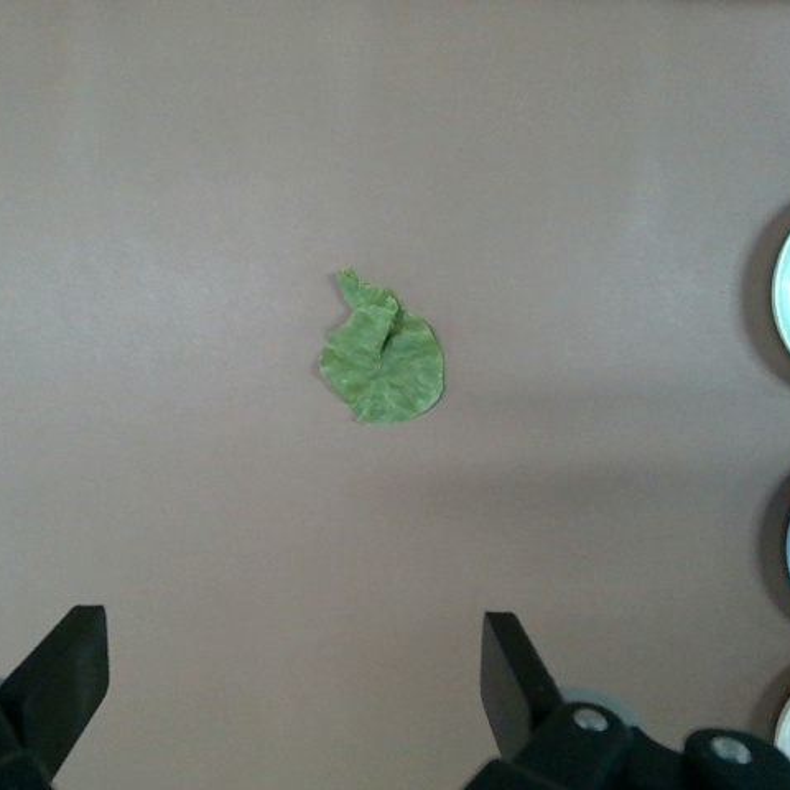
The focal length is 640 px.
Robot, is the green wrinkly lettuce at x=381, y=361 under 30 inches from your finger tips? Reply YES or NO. YES
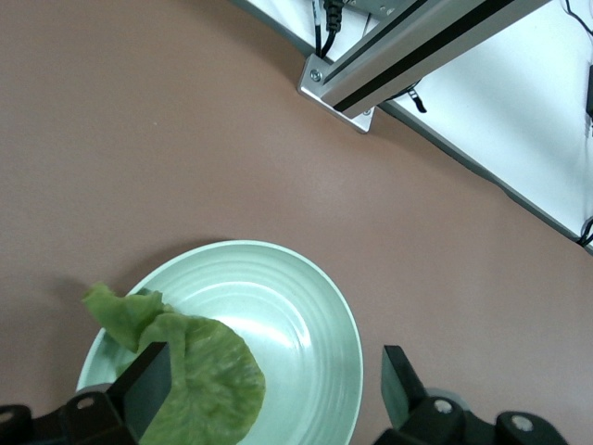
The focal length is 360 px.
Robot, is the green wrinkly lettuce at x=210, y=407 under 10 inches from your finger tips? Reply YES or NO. YES
